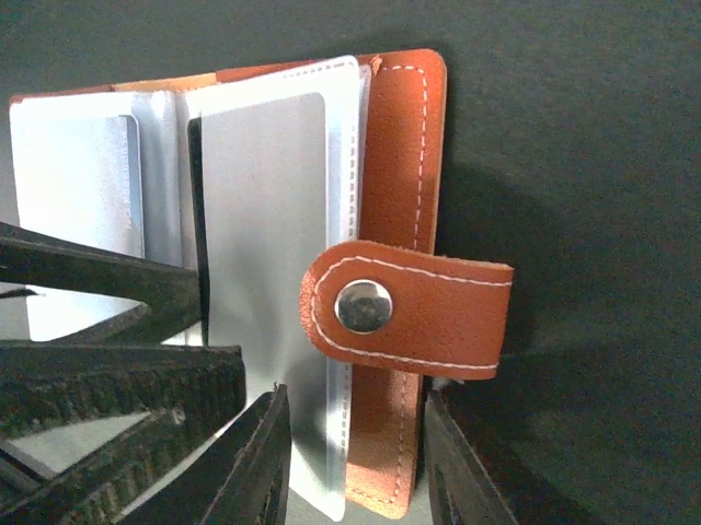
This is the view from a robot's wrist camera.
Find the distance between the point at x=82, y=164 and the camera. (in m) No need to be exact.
0.12 m
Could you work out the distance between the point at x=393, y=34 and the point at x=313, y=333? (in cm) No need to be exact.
6 cm
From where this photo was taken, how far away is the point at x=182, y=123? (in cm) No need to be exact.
11 cm
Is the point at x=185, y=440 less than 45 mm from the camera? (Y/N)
N
